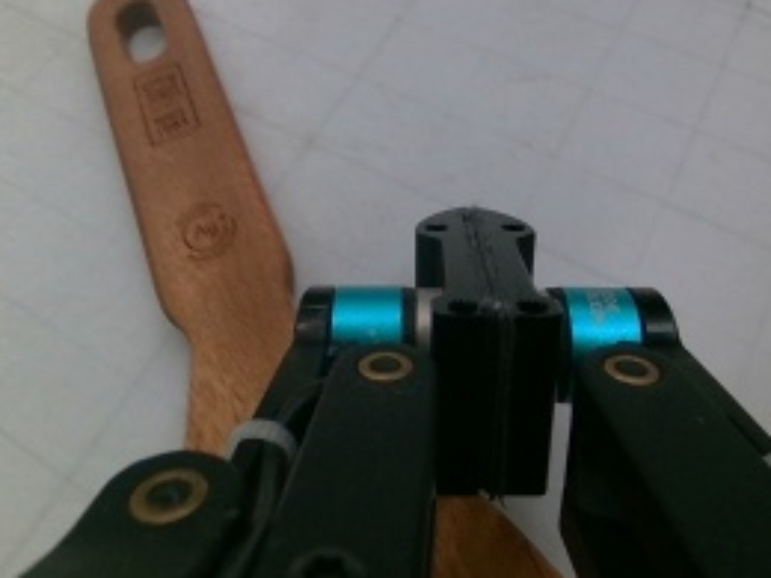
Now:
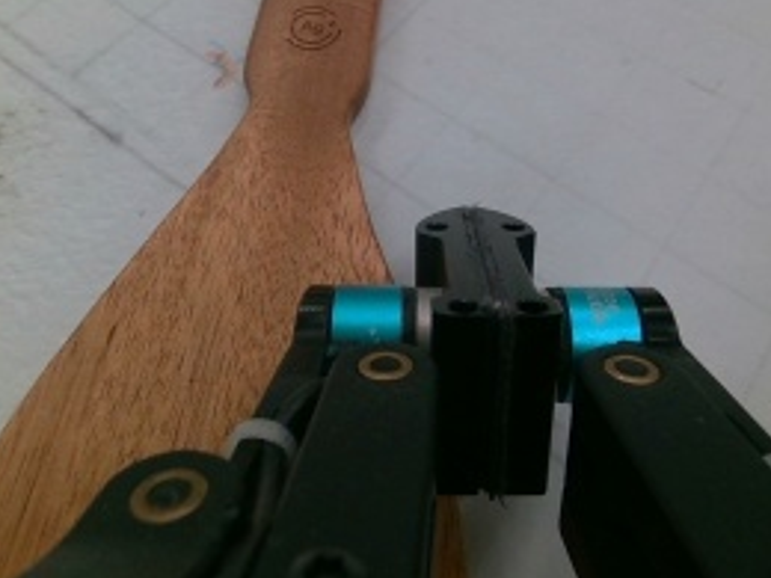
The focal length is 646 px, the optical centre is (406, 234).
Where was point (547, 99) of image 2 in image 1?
hidden
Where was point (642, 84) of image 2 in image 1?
hidden
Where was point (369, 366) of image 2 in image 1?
on the gripper
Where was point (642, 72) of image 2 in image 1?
hidden
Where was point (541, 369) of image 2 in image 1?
on the gripper
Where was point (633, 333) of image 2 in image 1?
on the gripper
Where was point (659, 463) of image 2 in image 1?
on the gripper
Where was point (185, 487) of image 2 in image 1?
on the gripper
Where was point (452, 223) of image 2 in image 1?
on the gripper
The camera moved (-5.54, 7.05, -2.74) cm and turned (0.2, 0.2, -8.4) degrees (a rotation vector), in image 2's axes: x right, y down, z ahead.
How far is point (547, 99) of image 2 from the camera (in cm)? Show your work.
Same point in image 1: hidden, so can't triangulate
Estimated depth ≈ 13.4 cm
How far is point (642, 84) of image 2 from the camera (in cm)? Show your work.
Same point in image 1: hidden, so can't triangulate
Estimated depth ≈ 13.6 cm
